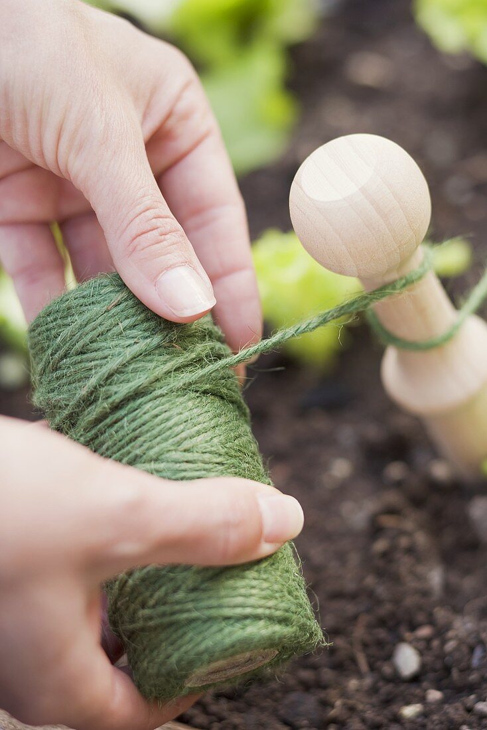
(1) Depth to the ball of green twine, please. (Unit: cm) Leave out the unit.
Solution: 30
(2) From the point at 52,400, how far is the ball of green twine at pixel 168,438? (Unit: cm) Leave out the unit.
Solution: 4
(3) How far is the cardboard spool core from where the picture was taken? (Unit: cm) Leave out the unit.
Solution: 30
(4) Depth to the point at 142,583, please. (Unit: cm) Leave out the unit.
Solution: 30
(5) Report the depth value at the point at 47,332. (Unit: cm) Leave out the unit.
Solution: 32
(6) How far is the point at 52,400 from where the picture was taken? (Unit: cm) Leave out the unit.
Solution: 32
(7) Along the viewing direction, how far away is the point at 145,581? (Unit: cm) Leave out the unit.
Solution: 30
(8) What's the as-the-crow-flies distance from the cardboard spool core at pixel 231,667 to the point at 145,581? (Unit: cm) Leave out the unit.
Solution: 3
